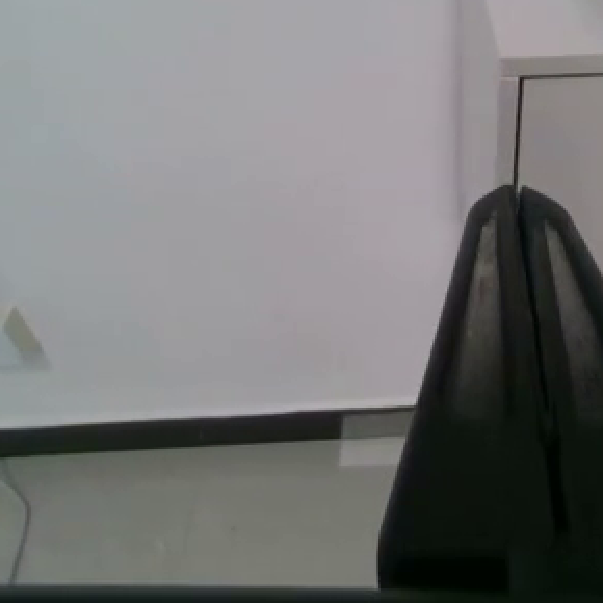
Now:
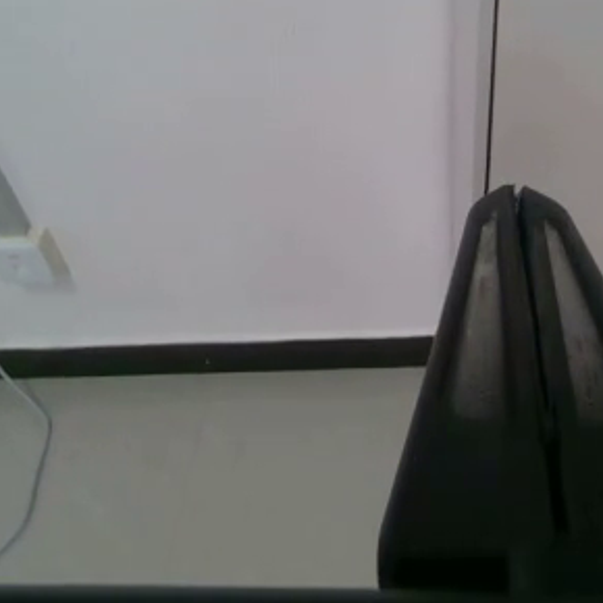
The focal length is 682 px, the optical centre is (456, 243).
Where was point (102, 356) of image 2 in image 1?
[83, 434]
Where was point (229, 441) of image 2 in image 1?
[222, 528]
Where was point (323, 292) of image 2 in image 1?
[321, 364]
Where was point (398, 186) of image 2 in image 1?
[400, 255]
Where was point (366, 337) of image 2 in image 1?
[370, 408]
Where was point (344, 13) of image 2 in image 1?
[333, 75]
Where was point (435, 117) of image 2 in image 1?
[440, 183]
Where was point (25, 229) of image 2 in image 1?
out of view
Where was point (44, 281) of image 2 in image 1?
[13, 364]
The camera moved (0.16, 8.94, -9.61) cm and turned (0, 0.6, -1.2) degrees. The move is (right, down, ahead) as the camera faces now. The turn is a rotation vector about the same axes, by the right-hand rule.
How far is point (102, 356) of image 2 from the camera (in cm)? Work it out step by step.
In image 1: (83, 434)
Lens distortion: small
Without the rotation = (83, 434) rotated by (0, -0.6, 1.2) degrees = (70, 427)
Shift in y = 427 - 356 = 71 px
Pixels from centre = 427 - 243 = 184 px
Depth = (focal length × move down - pixels from centre × move ahead) / shift = (682 × 8.94 - 184 × (-9.61)) / 71 = (6097.08 - (-1768.24)) / 71 = 7865.32 / 71 = 110.8 cm
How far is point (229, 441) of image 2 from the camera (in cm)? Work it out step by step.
In image 1: (222, 528)
Lens distortion: small
Without the rotation = (222, 528) rotated by (0, -0.6, 1.2) degrees = (208, 524)
Shift in y = 524 - 441 = 83 px
Pixels from centre = 524 - 243 = 281 px
Depth = (focal length × move down - pixels from centre × move ahead) / shift = (682 × 8.94 - 281 × (-9.61)) / 83 = (6097.08 - (-2700.41)) / 83 = 8797.49 / 83 = 106.0 cm
